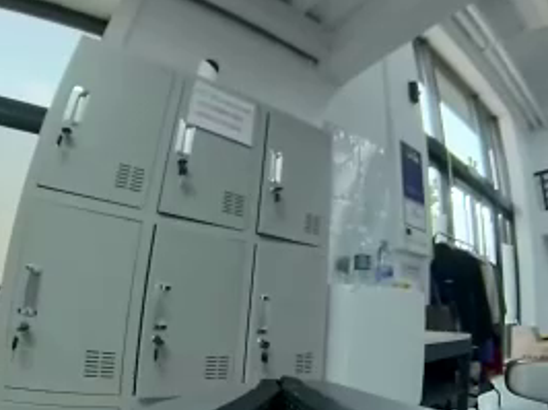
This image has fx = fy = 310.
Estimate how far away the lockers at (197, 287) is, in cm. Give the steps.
True span: about 39.4 cm
Opposite edges: (188, 378), (204, 227)
Apparent span = sqrt((204 - 188)^2 + (378 - 227)^2) = 152 px
Distance from the camera = focal length * true span / apparent span = 310 * 39.4 / 152 = 80.4 cm
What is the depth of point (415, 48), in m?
3.321
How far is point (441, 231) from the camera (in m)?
2.949
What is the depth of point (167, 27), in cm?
133.7
